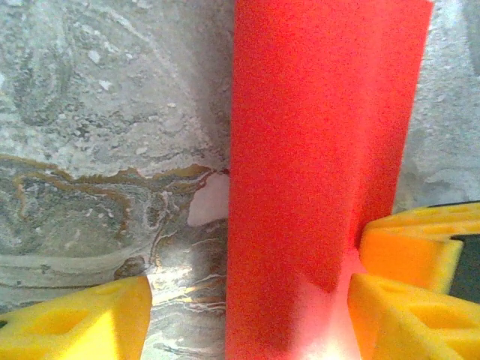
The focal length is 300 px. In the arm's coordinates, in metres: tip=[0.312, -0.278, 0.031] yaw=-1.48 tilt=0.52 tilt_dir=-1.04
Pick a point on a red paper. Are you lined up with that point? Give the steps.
Red paper: at (325, 70)
Spot straight below the gripper: (247, 290)
Gap right in the picture: about 0.016 m
Gap up in the picture: about 0.065 m
Picture right, in the arm's axes = (cos(yaw), sin(yaw)) = (cos(-1.48), sin(-1.48)) = (0.091, -0.996)
Picture up, in the arm's axes = (-sin(yaw), cos(yaw)) = (0.996, 0.091)
Move = gap right * picture right + gap up * picture up = 0.016 * (0.091, -0.996) + 0.065 * (0.996, 0.091) = (0.066, -0.010) m
New position = tip + move = (0.312, -0.278) + (0.066, -0.010) = (0.378, -0.288) m
Length of the move = sqrt(0.066^2 + (-0.010)^2) = 0.067 m
Lined up (within 0.02 m)? 0.067 >= 0.02, so no
